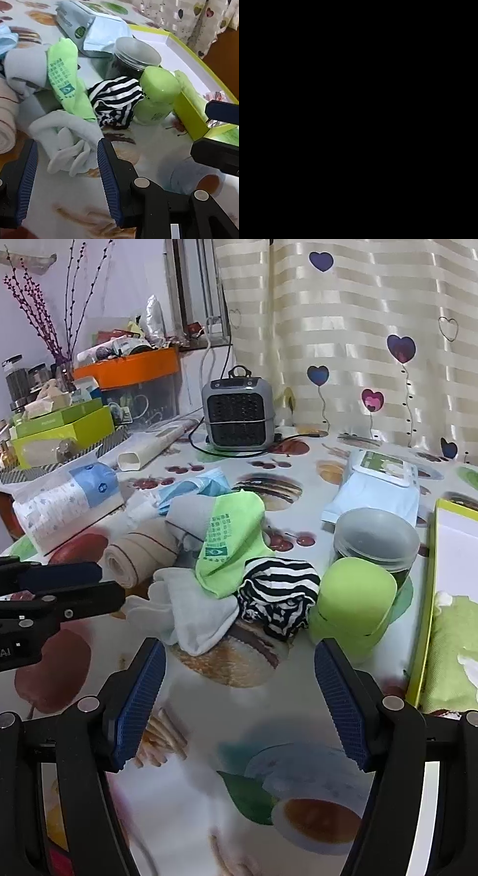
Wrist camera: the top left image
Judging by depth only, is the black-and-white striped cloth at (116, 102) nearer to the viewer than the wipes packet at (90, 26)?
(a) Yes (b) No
a

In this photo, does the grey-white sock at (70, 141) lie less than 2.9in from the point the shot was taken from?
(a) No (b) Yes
a

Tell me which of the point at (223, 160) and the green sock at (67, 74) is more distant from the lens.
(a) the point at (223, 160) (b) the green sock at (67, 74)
b

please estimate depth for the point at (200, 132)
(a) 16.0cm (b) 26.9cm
b

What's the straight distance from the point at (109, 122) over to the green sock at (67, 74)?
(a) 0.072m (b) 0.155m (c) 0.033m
a

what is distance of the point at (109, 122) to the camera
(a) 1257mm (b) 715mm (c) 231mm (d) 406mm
c

